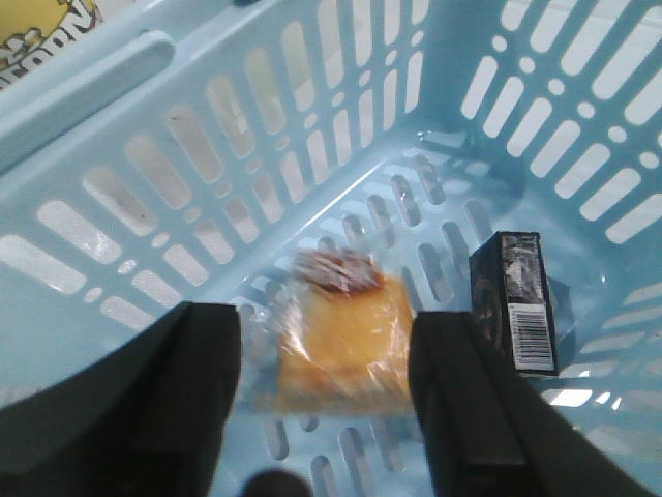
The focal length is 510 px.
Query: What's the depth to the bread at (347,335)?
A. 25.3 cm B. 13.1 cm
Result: A
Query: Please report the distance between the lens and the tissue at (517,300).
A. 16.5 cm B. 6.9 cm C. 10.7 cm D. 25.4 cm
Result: D
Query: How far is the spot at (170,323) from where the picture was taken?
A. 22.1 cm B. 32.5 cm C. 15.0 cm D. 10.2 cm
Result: D
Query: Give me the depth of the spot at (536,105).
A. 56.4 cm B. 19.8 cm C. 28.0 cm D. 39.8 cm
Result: C
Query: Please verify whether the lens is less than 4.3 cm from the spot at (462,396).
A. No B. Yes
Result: A
